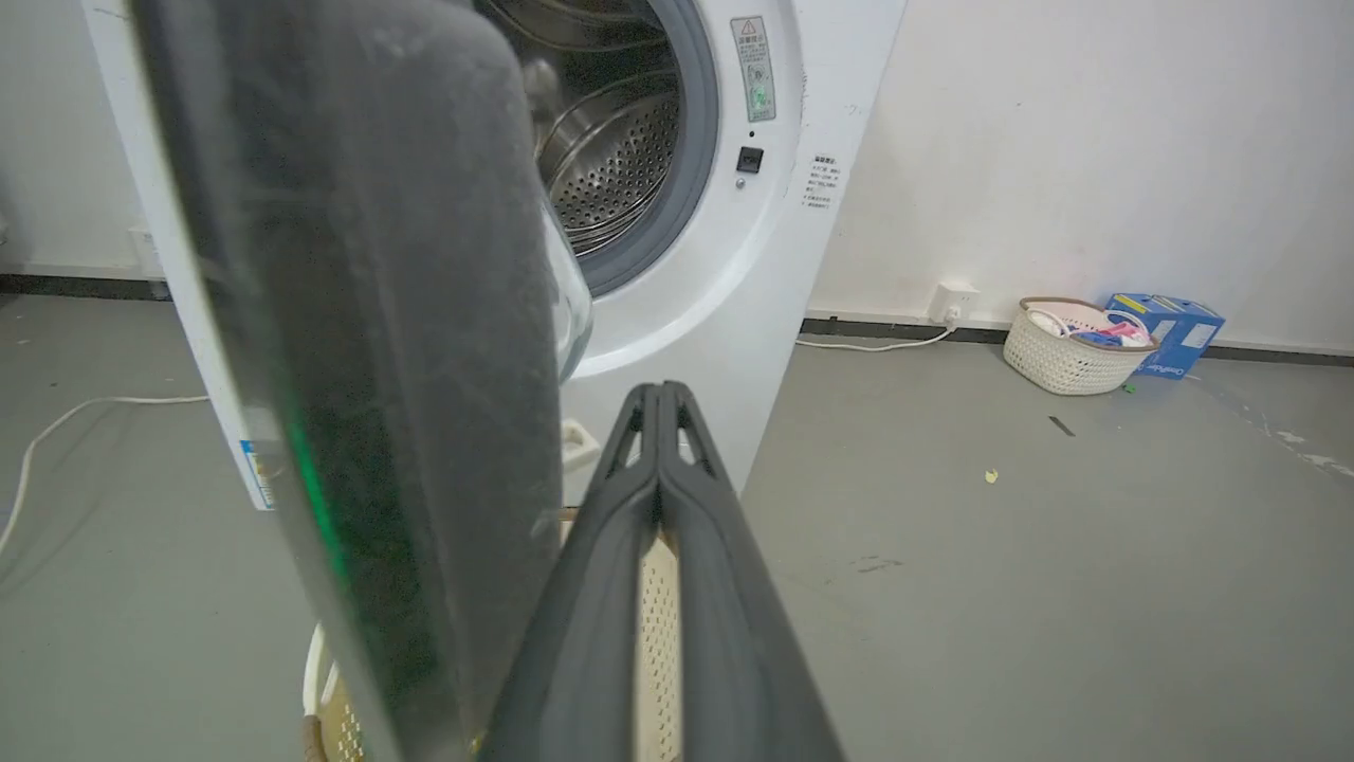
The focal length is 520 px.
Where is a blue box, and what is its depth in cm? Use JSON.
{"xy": [1169, 327], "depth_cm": 128.0}
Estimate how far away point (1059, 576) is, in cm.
74.9
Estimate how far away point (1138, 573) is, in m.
0.77
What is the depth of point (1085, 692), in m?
0.60
